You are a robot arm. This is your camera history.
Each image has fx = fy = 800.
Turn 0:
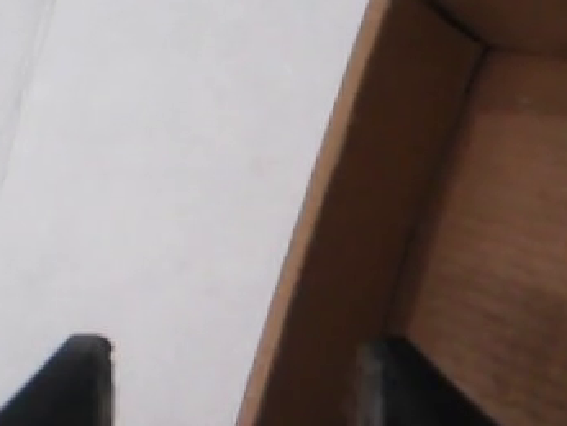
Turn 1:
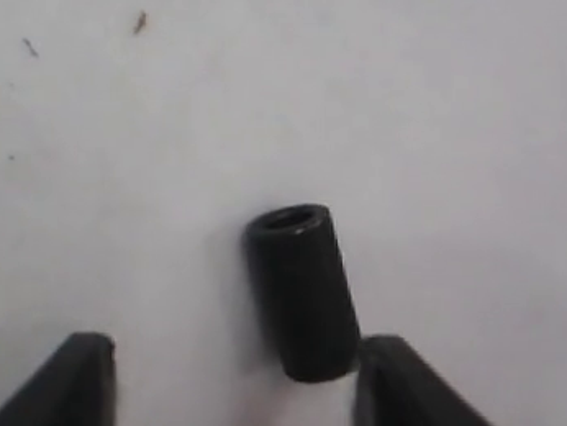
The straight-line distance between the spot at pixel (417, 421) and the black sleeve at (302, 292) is 7.7 cm.
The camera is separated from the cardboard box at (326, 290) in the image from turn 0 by 18.3 cm.
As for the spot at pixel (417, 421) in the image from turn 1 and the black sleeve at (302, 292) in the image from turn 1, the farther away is the black sleeve at (302, 292) in the image from turn 1.
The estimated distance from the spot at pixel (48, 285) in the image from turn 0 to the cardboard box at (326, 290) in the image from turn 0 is 13.4 cm.
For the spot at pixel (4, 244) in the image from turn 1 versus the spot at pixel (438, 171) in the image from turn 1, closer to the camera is the spot at pixel (4, 244) in the image from turn 1.
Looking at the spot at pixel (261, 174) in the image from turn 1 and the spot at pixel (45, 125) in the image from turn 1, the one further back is the spot at pixel (261, 174) in the image from turn 1.
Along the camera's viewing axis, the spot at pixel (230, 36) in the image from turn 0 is 25.3 cm out.
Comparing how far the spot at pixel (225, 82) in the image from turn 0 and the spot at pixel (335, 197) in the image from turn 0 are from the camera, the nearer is the spot at pixel (335, 197) in the image from turn 0.
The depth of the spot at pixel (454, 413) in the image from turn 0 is 9.6 cm.
